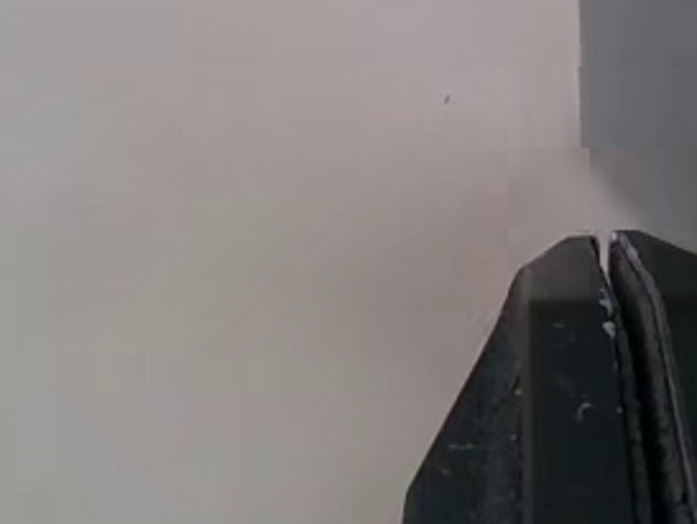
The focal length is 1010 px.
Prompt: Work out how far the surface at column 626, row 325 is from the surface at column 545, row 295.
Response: 0.7 cm

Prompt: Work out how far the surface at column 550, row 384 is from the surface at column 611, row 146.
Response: 5.7 cm

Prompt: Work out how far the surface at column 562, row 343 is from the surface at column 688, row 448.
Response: 1.3 cm

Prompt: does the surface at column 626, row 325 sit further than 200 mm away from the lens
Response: No.

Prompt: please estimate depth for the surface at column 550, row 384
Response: Approximately 6.8 cm.

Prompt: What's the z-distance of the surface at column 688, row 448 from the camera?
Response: The camera is 6.1 cm from the surface at column 688, row 448.

